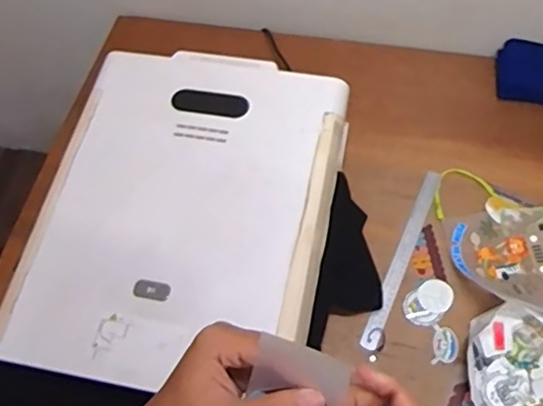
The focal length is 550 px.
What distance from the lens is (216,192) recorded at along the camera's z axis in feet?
2.552

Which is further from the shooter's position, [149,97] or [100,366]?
[149,97]

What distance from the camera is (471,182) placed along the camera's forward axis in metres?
0.958

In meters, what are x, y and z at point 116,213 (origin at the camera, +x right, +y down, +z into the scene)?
(-0.219, 0.015, 0.779)

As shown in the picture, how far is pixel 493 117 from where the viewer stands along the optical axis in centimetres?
102.0

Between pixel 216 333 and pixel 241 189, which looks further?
pixel 241 189

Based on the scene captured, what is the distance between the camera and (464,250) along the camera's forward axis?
899 millimetres

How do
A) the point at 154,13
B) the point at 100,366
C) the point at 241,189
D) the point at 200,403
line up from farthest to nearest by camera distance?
the point at 154,13, the point at 241,189, the point at 100,366, the point at 200,403

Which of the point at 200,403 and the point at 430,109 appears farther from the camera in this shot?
the point at 430,109

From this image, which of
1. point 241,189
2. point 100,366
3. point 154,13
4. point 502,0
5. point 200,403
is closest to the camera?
point 200,403

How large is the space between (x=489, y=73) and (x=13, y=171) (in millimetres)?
1613

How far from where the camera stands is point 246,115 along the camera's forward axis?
83.7cm

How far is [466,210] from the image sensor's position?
93.1 centimetres

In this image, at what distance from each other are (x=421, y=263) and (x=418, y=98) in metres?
0.336

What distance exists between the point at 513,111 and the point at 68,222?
805 mm

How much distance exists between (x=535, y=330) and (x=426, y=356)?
0.167 m

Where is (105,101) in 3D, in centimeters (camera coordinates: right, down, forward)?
(-25.9, -15.8, 85.5)

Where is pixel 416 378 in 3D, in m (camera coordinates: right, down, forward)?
(0.215, 0.260, 0.818)

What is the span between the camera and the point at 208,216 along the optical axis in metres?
0.762

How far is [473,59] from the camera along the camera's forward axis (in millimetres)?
1098

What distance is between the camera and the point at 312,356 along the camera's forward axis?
1.111 ft

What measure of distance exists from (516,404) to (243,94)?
1.974 ft

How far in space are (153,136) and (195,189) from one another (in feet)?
0.376
